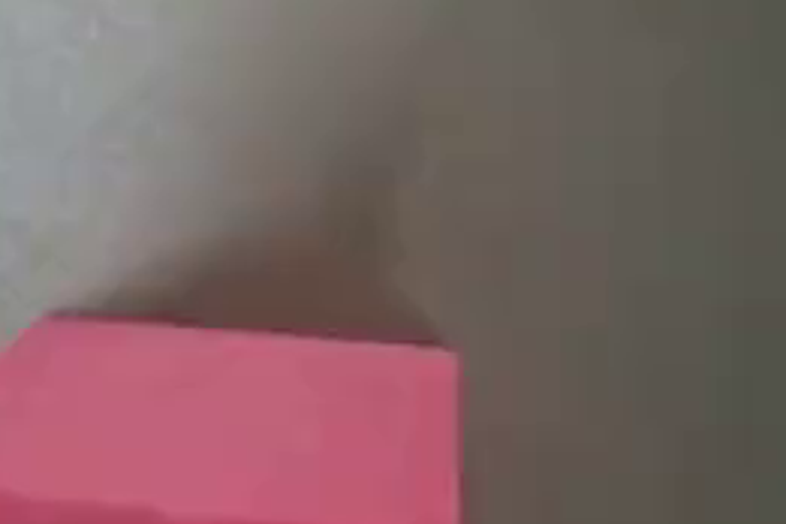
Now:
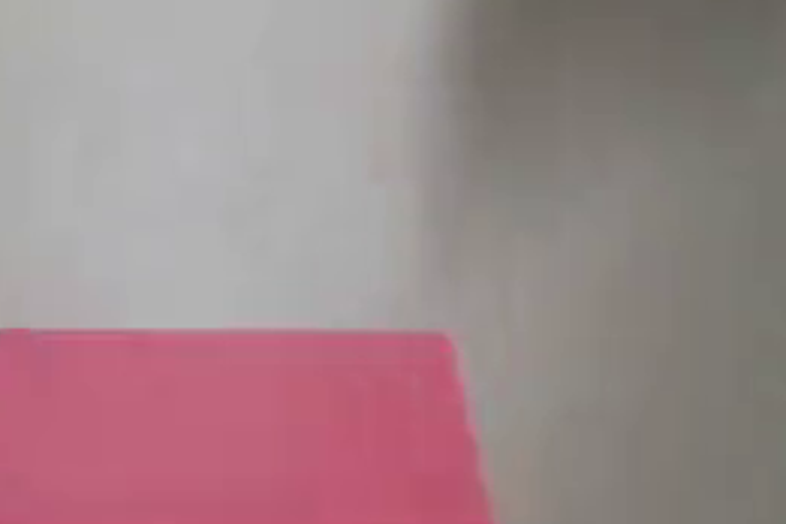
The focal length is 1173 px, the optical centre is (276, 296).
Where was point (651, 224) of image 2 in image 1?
out of view
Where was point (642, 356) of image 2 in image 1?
out of view
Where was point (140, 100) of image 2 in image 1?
out of view
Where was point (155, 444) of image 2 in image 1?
moved
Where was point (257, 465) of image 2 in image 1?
moved
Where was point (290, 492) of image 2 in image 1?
moved
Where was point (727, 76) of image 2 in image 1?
out of view
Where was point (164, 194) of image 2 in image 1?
out of view
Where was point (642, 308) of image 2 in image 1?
out of view
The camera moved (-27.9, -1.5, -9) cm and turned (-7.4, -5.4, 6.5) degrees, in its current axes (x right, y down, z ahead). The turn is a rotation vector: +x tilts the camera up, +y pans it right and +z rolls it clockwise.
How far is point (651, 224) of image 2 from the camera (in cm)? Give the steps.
Same point in image 1: out of view, so can't triangulate
Depth ≈ 29.1 cm
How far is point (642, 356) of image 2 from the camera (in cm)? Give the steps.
Same point in image 1: out of view, so can't triangulate
Depth ≈ 30.5 cm
